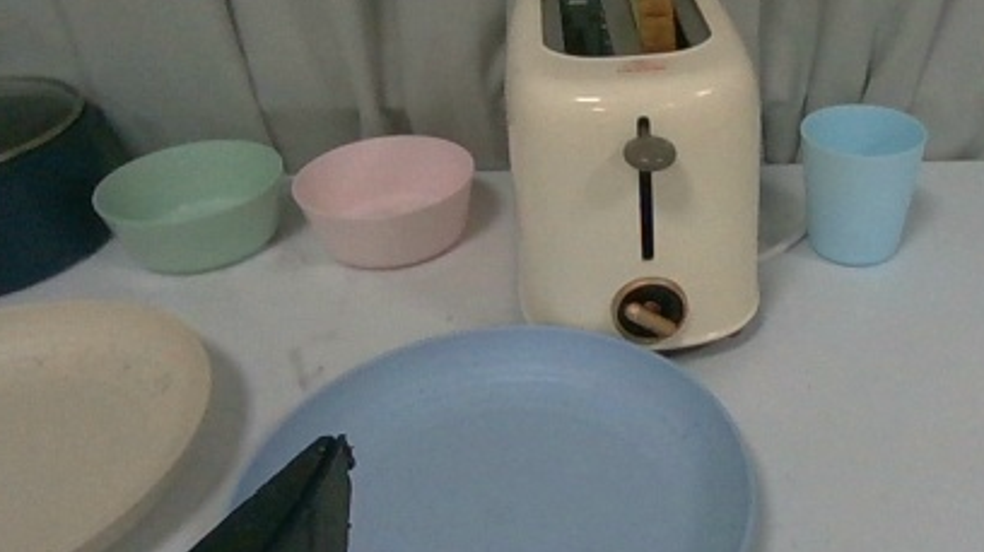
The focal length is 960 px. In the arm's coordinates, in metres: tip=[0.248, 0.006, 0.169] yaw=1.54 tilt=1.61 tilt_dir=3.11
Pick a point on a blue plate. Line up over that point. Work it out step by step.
Blue plate: at (505, 517)
Going straight down, the gripper lands: below the image
Gap right in the image ≈ -0.070 m
Gap up in the image ≈ 0.241 m
Image right, in the arm's axes = (cos(yaw), sin(yaw)) = (cos(1.54), sin(1.54)) = (0.031, 1.000)
Image up, in the arm's axes = (-sin(yaw), cos(yaw)) = (-1.000, 0.031)
Move = gap right × image right + gap up × image up = -0.070 × (0.031, 1.000) + 0.241 × (-1.000, 0.031) = (-0.243, -0.063) m
Goal = tip + move = (0.248, 0.006) + (-0.243, -0.063) = (0.005, -0.057) m
Distance to move = √((-0.243)² + (-0.063)²) = 0.251 m
Lined up to begin with (within 0.02 m)? 0.251 ≥ 0.02, so no
